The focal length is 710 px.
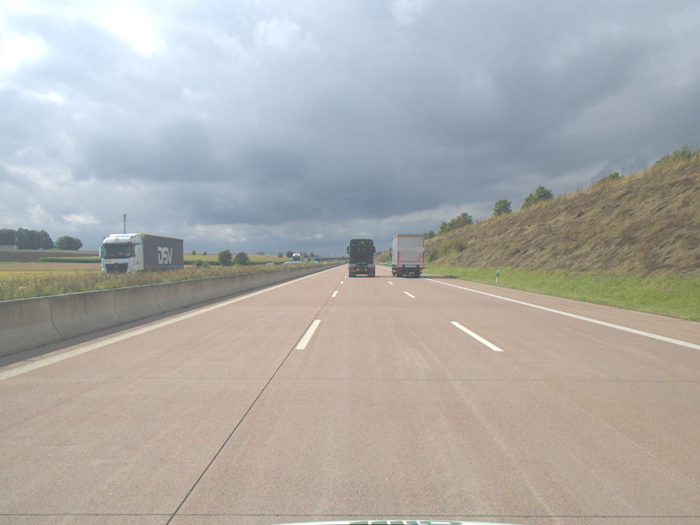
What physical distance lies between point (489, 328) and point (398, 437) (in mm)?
10229

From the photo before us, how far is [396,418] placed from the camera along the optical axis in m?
6.90

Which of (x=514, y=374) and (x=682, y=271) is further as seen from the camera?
(x=682, y=271)

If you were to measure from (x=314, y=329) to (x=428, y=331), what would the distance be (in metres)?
2.54

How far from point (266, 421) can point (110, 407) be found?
1.79m

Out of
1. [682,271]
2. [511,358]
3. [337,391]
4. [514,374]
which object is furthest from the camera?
[682,271]

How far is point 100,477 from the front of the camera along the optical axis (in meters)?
5.03

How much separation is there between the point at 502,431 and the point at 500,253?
74.2 metres

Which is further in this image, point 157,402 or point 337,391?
point 337,391

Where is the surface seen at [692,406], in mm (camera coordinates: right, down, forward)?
(3696, 1477, 7535)

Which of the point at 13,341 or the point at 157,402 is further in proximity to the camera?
the point at 13,341

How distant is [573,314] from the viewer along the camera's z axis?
66.7 feet

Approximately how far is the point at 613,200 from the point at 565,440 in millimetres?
59135

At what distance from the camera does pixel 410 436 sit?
6.22 m

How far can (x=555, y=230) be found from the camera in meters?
66.3

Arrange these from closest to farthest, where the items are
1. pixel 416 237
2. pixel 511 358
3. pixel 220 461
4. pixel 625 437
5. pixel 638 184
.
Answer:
pixel 220 461 < pixel 625 437 < pixel 511 358 < pixel 638 184 < pixel 416 237

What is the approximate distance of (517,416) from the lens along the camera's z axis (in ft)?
22.9

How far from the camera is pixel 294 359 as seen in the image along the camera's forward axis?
36.1ft

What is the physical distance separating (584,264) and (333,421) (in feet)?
140

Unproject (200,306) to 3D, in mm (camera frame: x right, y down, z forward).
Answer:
(-4997, 1381, 23734)

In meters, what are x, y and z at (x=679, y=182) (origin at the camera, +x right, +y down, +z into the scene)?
(23.48, -5.41, 49.74)

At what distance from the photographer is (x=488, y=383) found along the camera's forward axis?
8.87 metres

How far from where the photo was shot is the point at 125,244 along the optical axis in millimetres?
56620
